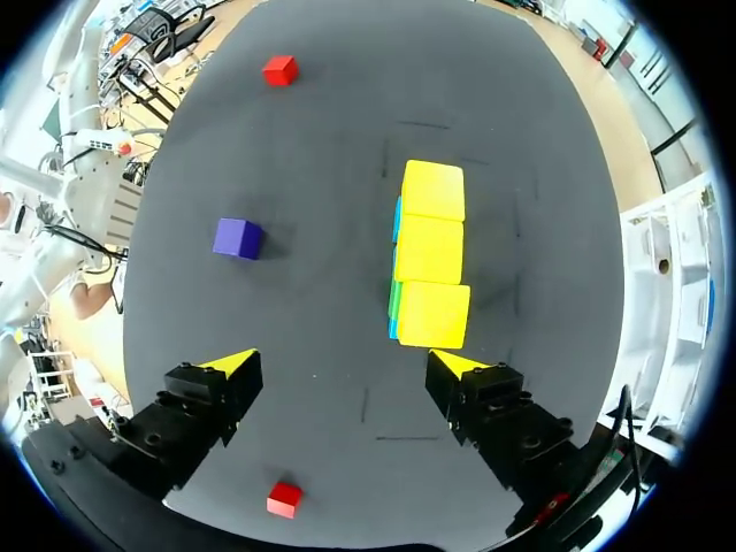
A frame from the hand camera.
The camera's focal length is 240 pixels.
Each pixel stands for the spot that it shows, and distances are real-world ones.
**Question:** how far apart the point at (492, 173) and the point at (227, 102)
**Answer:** The point at (227, 102) lies at a distance from the point at (492, 173) of about 13.1 inches.

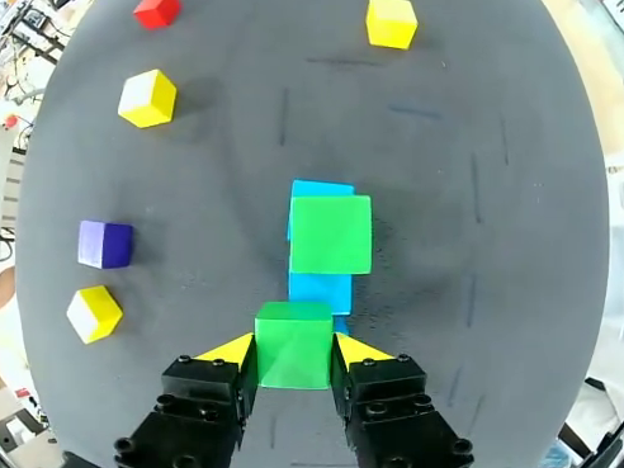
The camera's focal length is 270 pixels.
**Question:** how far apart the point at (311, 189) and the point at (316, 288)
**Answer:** The point at (316, 288) lies at a distance from the point at (311, 189) of about 1.8 inches.

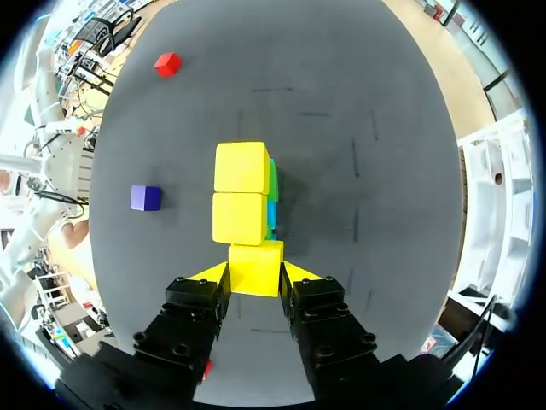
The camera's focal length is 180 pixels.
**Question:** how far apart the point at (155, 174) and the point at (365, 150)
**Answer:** The point at (365, 150) lies at a distance from the point at (155, 174) of about 10.4 inches.

